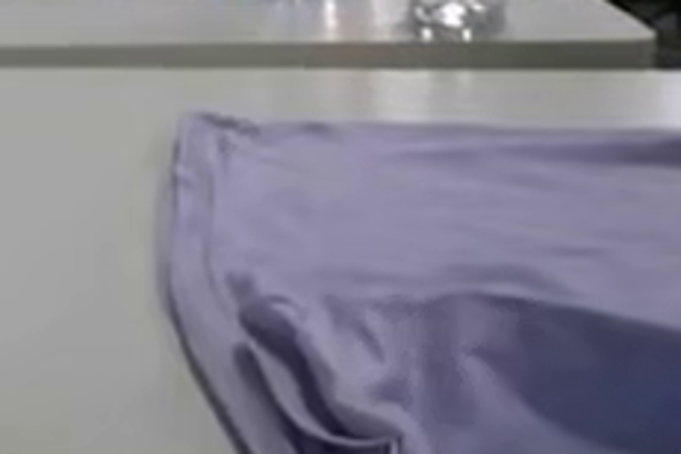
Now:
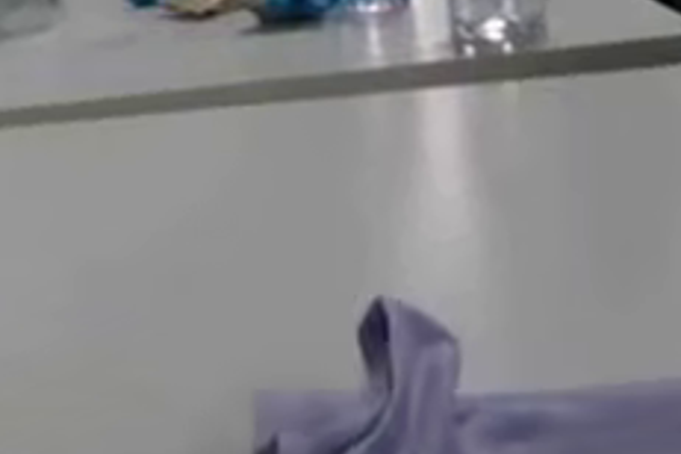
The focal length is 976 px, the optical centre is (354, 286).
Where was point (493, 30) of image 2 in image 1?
[452, 16]
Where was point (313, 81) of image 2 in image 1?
[269, 48]
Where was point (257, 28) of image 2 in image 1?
out of view
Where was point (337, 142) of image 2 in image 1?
[297, 116]
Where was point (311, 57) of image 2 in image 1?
[262, 24]
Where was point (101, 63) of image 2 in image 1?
[43, 7]
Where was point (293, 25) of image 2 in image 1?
out of view
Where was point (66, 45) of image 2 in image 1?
out of view
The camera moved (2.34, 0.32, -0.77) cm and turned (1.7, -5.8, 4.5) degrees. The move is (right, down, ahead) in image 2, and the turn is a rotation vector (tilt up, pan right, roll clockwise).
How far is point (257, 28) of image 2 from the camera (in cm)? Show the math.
In image 1: out of view, so can't triangulate
Depth by eye ≈ 78.1 cm
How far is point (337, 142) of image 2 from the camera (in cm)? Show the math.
In image 1: (297, 116)
Lens distortion: small
Corrected for the turn = (297, 116) rotated by (-1.7, 5.8, -4.5) degrees = (384, 147)
Parallax in x = 384 - 337 = 47 px
Pixels from centre = 384 - 354 = 30 px
Depth = (focal length * move right - pixels from centre * move ahead) / parallax = (976 * 2.34 - 30 * (-0.77)) / 47 = (2283.84 - (-23.1)) / 47 = 2306.94 / 47 = 49.1 cm
